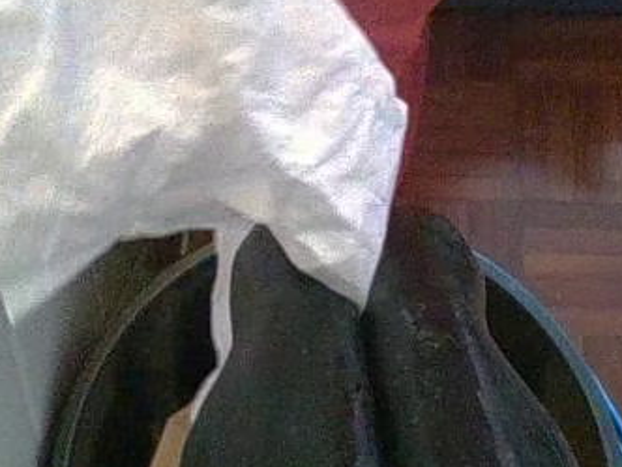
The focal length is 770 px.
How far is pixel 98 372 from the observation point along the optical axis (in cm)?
43.1

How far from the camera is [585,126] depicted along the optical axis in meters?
0.806

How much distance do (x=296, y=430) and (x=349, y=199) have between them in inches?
0.91

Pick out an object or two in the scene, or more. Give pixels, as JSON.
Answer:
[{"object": "crumpled white tissue", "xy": [98, 49]}, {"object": "black bin", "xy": [549, 385]}]

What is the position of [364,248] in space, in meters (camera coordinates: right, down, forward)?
(0.005, 0.001, 0.072)

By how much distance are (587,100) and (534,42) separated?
0.085m

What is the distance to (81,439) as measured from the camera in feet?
1.411

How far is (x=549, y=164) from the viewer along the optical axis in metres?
0.795

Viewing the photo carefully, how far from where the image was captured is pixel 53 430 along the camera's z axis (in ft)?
1.505

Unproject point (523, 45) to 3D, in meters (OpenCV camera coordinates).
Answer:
(0.231, -0.204, 0.830)

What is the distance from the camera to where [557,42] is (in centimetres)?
83.1

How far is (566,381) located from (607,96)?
1.606ft

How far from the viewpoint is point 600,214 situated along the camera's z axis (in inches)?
30.53

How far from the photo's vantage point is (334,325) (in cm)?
6.7
